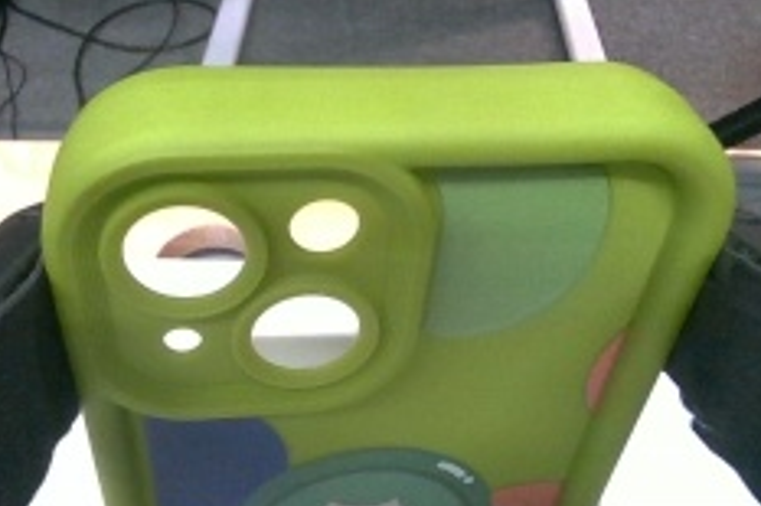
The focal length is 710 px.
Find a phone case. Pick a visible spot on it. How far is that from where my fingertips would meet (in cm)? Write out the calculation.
Where the fingertips would meet: pixel (358, 239), depth ≈ 11.2 cm
Phone case: pixel (377, 256), depth ≈ 7.5 cm
Forward = object depth - fingertip depth = 7.5 - 11.2 = -3.7 cm
Right of the fingertips ≈ -0.1 cm
Down from the fingertips ≈ 0.0 cm
Distance = sqrt(forward^2 + right^2 + down^2) = sqrt((-3.7)^2 + (-0.1)^2 + 0.0^2) = 3.7 cm
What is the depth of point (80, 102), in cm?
142.6
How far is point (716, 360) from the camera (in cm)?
8.1
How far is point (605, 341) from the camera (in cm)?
8.5
